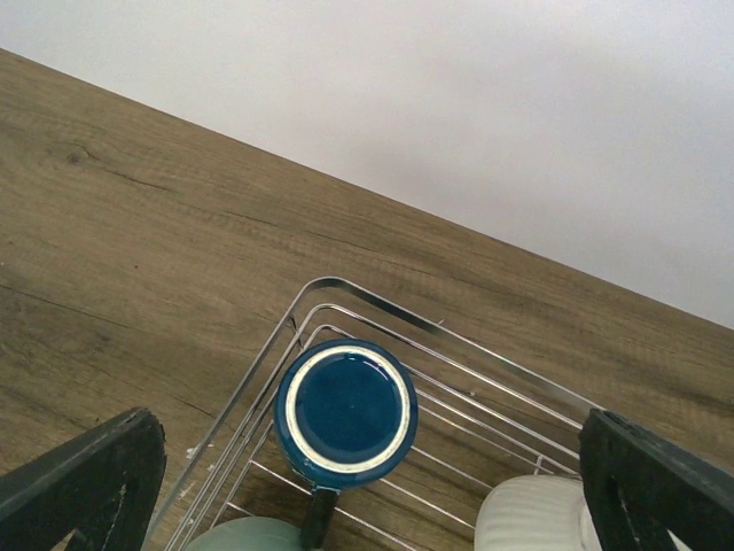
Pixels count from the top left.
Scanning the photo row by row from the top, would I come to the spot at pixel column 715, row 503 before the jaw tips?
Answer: no
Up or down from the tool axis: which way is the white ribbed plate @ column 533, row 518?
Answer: down
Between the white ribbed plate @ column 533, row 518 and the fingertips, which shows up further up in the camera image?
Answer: the fingertips
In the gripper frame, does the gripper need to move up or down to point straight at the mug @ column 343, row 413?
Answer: down
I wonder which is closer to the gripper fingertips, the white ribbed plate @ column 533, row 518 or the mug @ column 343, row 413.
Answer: the mug
